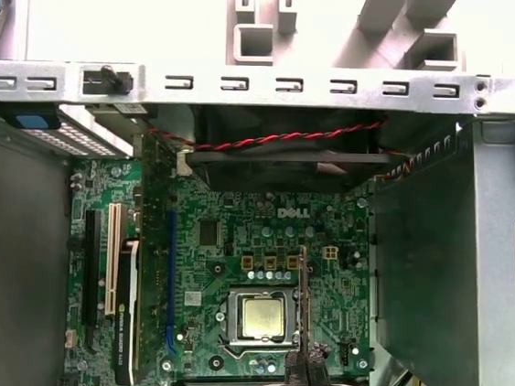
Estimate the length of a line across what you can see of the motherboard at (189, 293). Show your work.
Real span ≈ 24.4 cm
Endpoints: (69, 292), (370, 295)
Apparent span = √((370 − 69)² + (295 − 292)²) = 301 px
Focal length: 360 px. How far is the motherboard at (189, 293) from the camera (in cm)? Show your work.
Distance = focal length × real span ÷ apparent span = 360 × 24.4 ÷ 301 = 29.2 cm
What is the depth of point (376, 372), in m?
0.31
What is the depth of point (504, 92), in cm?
15.2
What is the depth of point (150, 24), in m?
0.32
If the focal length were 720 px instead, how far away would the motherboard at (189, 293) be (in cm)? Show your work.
Distance = focal length × real span ÷ apparent span = 720 × 24.4 ÷ 301 = 58.4 cm
